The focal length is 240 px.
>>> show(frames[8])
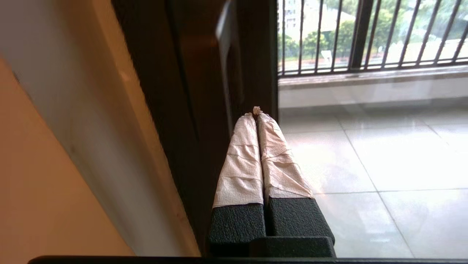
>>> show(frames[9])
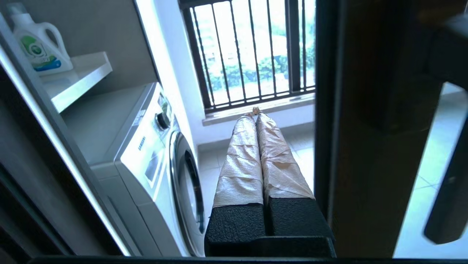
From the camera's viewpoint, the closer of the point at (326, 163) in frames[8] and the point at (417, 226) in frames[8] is the point at (417, 226) in frames[8].
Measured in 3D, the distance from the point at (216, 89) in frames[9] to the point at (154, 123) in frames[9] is 104cm.
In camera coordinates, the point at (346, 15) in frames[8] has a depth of 146cm.
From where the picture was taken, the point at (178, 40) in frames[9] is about 138cm away.
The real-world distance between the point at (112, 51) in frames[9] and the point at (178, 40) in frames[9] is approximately 58cm.
